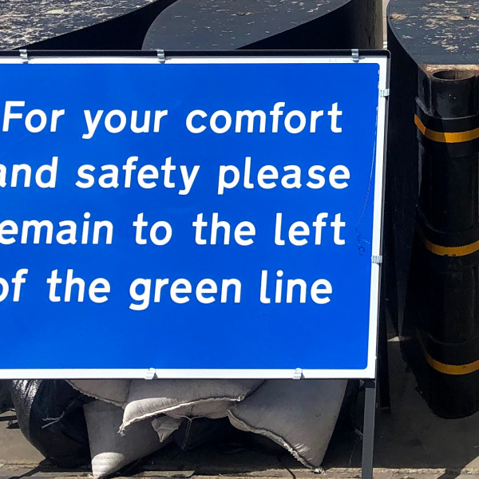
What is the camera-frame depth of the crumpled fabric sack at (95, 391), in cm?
310.4
